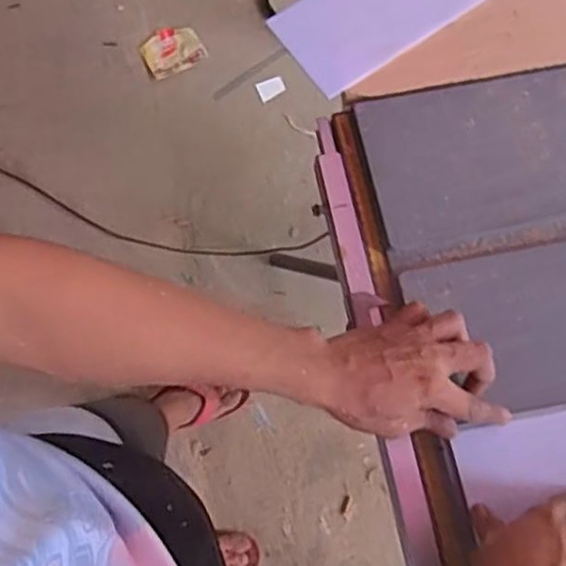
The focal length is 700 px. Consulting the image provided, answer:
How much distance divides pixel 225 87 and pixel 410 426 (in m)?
1.25

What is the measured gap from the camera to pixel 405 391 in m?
0.53

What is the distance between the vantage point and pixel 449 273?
2.063 feet

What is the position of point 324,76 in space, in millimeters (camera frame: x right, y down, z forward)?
(40, -203, 672)

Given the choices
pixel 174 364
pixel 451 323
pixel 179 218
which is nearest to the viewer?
pixel 174 364

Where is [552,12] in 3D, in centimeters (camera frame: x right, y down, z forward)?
(27.1, -27.4, 69.4)

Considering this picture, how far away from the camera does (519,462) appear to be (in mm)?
593

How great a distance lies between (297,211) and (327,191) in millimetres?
893

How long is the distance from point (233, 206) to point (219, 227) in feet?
0.19

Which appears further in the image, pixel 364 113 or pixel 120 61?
pixel 120 61

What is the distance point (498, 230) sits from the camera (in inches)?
25.26

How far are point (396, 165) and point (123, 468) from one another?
0.35m

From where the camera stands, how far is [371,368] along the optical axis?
0.54m

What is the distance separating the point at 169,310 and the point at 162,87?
128.4 centimetres

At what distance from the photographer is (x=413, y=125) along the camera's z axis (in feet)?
2.17

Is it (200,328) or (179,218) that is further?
(179,218)

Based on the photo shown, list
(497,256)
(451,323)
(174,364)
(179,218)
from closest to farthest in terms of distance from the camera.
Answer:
(174,364) → (451,323) → (497,256) → (179,218)

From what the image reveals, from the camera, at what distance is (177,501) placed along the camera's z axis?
510mm

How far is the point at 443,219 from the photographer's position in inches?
25.17

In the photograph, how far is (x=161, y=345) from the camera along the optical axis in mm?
458

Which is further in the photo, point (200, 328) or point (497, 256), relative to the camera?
point (497, 256)

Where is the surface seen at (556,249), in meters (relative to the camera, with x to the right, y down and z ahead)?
(0.244, -0.032, 0.636)

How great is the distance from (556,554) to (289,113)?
129.0cm
